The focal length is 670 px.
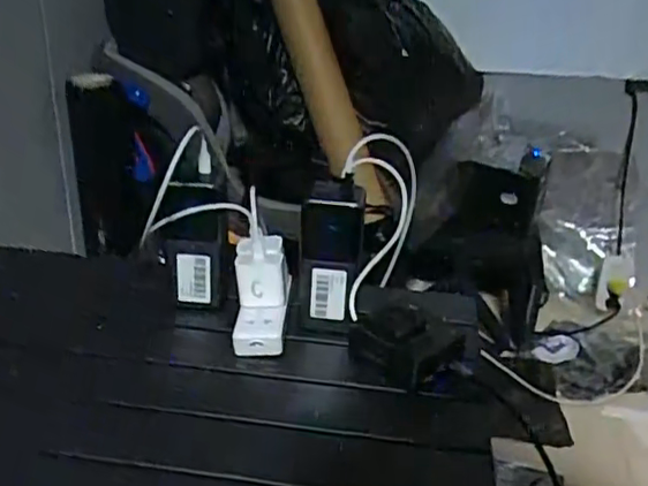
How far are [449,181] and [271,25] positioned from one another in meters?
0.445

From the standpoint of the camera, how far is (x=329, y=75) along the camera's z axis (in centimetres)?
115.0

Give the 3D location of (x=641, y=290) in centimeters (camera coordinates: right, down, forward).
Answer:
(70.3, 10.6, 148.6)

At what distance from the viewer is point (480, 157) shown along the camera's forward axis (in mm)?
1270

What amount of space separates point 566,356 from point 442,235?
1.085ft

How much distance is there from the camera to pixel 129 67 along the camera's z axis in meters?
1.168

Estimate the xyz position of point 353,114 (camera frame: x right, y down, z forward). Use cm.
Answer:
(5.4, -23.8, 124.4)

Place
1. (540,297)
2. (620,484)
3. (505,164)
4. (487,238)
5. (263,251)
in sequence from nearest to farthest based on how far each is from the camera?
1. (263,251)
2. (620,484)
3. (505,164)
4. (487,238)
5. (540,297)

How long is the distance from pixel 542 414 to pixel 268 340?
0.756 metres

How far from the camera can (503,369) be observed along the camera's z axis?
1176mm

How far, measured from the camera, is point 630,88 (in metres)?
1.310

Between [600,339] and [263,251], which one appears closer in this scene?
[263,251]

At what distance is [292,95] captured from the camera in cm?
121.9

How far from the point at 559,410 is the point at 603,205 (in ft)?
1.689

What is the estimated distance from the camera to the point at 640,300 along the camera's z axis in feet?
4.850

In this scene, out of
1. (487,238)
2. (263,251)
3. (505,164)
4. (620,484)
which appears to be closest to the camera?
(263,251)

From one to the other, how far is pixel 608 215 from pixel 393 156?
105.6 centimetres

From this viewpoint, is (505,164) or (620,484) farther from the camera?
(505,164)

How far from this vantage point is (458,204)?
124.5 centimetres

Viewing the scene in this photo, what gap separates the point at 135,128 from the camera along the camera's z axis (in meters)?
1.267

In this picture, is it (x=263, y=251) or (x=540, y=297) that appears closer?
(x=263, y=251)

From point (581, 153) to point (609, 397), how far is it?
0.497 metres

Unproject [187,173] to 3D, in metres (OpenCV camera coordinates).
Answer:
(-0.120, -0.061, 0.589)
